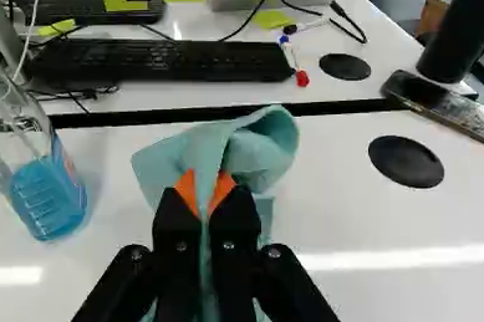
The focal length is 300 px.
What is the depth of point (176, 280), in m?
0.11
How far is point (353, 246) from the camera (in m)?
0.31
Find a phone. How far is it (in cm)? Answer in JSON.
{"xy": [472, 118], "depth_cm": 43.6}
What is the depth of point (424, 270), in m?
0.29
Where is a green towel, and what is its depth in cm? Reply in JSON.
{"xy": [254, 147], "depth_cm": 16.8}
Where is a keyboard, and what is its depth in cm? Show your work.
Pixel: (71, 62)
Endpoints: (30, 63), (288, 63)
Size in the image = 288 - 30 = 258 px
True size ≈ 43.2 cm
Distance = focal length × true size / size in the image = 300 × 43.2 / 258 = 50.2 cm
